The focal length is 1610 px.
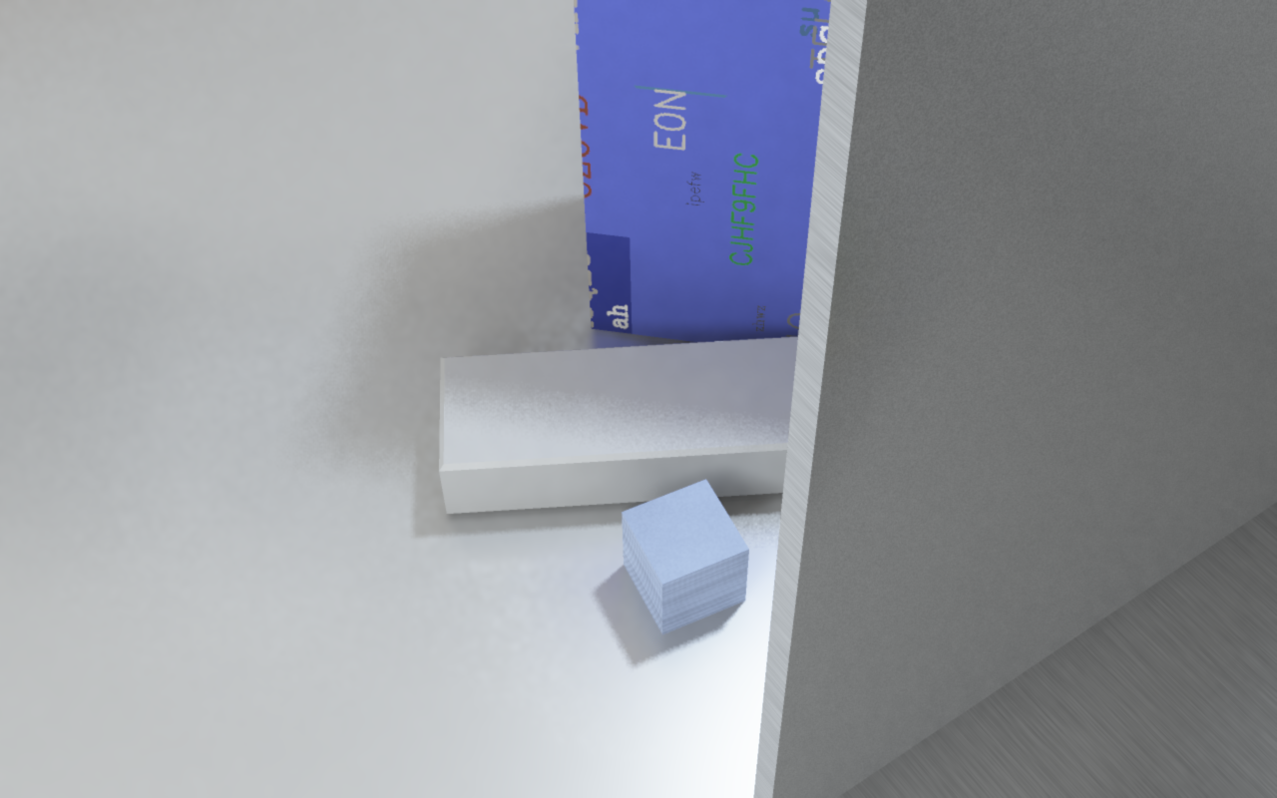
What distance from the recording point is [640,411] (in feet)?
1.47

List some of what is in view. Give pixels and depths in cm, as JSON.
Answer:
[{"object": "block", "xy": [614, 423], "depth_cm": 44.5}]

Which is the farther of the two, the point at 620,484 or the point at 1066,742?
the point at 620,484

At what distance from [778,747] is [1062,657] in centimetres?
10.6

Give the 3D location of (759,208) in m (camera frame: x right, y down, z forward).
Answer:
(0.034, -0.053, 0.444)

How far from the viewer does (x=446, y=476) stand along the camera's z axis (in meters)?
0.44

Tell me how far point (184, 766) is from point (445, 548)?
0.294 ft

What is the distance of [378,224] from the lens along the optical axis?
527 millimetres

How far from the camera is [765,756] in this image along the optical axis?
1.164ft

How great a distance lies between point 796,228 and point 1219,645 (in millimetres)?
157

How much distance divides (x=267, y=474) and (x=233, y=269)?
3.34 inches

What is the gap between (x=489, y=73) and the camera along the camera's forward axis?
0.57 meters

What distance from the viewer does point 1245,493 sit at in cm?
42.2

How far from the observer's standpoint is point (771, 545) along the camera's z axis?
1.463 ft

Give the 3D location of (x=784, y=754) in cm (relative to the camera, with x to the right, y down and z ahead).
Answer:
(3.2, 7.7, 35.0)

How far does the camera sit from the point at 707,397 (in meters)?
0.45

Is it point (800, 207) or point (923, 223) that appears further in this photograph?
point (800, 207)

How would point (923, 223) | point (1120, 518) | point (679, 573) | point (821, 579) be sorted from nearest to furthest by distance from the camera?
point (923, 223) < point (821, 579) < point (1120, 518) < point (679, 573)
